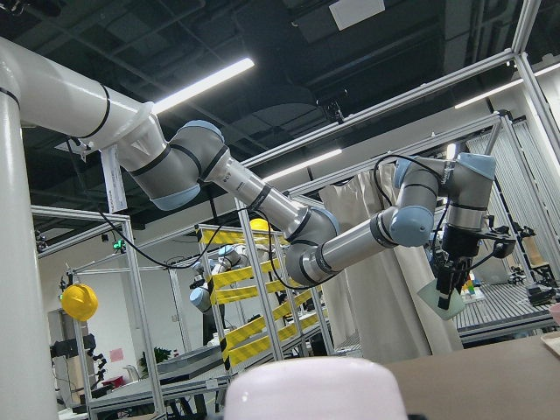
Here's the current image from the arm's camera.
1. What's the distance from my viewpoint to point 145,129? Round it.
approx. 35 inches
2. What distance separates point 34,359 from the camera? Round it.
approx. 20 inches
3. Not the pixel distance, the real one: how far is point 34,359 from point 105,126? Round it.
approx. 19 inches
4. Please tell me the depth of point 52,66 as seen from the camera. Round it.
approx. 28 inches
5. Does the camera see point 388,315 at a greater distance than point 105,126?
yes
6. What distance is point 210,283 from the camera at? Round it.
approx. 100 inches
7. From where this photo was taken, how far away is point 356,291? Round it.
approx. 84 inches
